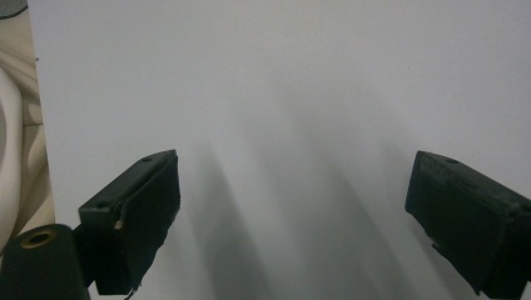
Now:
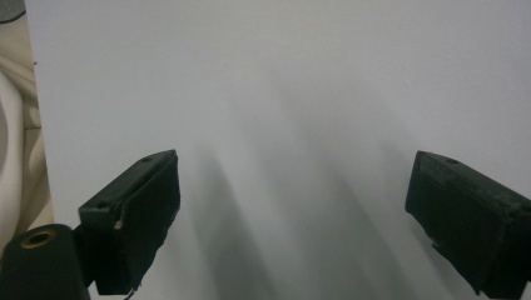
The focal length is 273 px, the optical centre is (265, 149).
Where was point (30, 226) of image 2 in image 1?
[27, 226]
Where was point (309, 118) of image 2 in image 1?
[310, 120]
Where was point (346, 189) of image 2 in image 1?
[345, 191]
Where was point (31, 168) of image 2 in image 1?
[30, 165]
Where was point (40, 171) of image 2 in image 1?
[39, 169]
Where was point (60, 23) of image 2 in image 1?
[62, 20]
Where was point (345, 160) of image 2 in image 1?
[345, 163]
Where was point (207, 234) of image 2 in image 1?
[206, 234]
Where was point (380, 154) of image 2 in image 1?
[379, 157]
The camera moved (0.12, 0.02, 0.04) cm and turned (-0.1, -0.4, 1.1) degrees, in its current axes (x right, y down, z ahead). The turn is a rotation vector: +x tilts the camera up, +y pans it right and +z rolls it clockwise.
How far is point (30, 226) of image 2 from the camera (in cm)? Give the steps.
Same point in image 1: (27, 226)
Lens distortion: small
Corrected for the turn = (27, 226) rotated by (0.1, 0.4, -1.1) degrees = (32, 230)
Disparity in y = 230 - 226 = 4 px, too small to triangulate
Depth ≈ 18.3 cm
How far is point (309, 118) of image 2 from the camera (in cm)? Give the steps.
Same point in image 1: (310, 120)
Lens distortion: small
Corrected for the turn = (310, 120) rotated by (0.1, 0.4, -1.1) degrees = (311, 119)
Disparity in x = 311 - 309 = 2 px, too small to triangulate
Depth ≈ 14.1 cm
